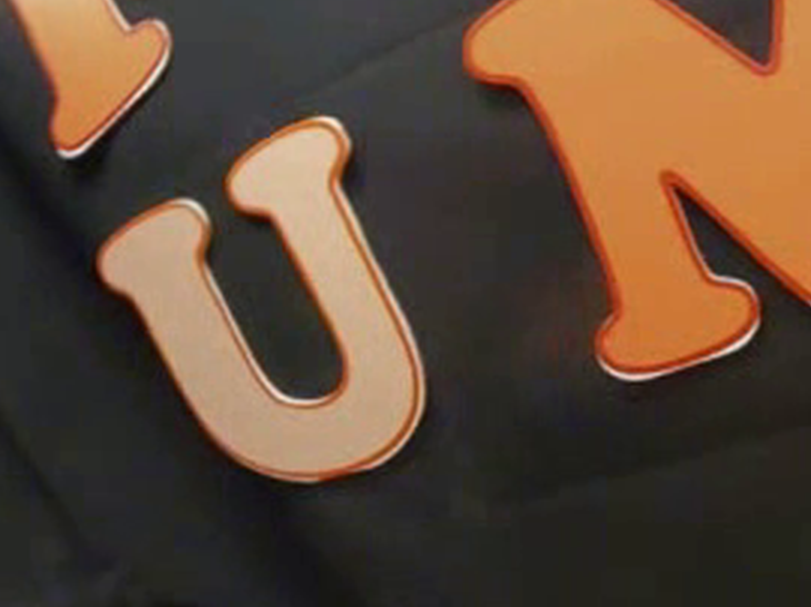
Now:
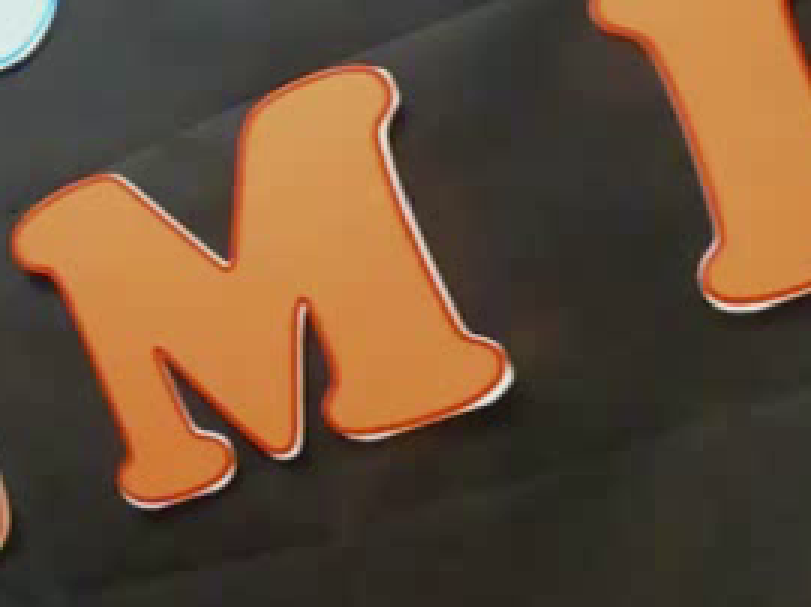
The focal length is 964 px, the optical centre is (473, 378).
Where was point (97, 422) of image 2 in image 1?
[570, 272]
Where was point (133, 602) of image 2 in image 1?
[585, 506]
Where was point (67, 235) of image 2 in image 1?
[541, 37]
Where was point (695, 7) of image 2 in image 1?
out of view
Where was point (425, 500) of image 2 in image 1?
out of view
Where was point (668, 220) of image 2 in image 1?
out of view
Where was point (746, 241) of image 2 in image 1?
out of view
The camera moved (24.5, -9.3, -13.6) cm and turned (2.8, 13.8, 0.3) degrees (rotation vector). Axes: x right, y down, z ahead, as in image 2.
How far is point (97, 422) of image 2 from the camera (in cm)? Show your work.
In image 1: (570, 272)
Lens distortion: too large to triangulate
Depth ~ 81.5 cm
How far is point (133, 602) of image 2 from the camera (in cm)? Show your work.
In image 1: (585, 506)
Lens distortion: too large to triangulate
Depth ~ 85.2 cm
